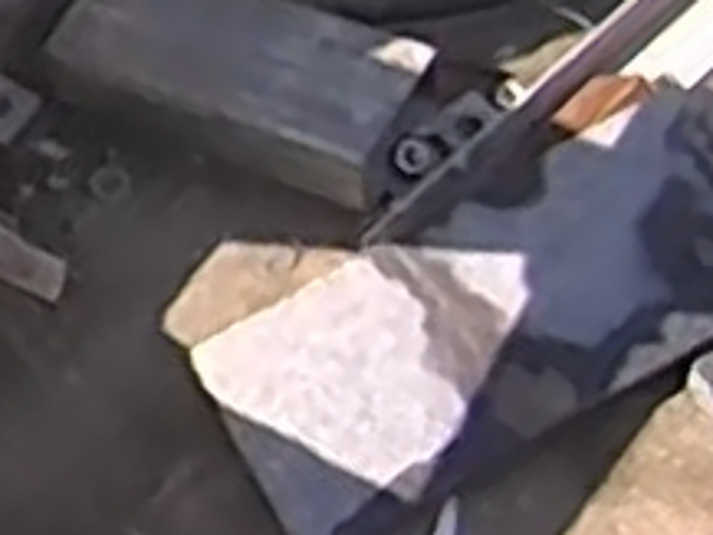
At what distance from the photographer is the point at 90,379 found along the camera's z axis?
1.011 m

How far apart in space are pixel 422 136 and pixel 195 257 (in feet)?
0.482

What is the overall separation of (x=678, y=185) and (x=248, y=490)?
27.2cm

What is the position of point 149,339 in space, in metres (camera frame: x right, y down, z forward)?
(-0.111, 0.039, 1.016)

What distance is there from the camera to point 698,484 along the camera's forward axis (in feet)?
3.144

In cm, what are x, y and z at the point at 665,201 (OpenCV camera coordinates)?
(15.9, -3.4, 97.8)

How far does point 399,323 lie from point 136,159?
230mm

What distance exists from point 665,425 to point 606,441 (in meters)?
0.044

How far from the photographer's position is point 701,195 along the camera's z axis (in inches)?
38.60

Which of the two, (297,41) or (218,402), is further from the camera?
(297,41)

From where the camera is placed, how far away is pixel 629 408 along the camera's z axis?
3.133 feet

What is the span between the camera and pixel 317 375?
954 mm

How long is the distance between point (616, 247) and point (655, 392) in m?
0.077

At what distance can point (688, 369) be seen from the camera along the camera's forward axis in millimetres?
968

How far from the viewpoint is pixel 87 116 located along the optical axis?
1101 mm

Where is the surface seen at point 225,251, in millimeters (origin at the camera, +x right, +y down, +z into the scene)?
(-72, -9, 1045)

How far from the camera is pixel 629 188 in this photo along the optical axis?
98.6 centimetres

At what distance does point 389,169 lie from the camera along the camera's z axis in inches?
42.49

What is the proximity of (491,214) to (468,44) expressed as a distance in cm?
18.3
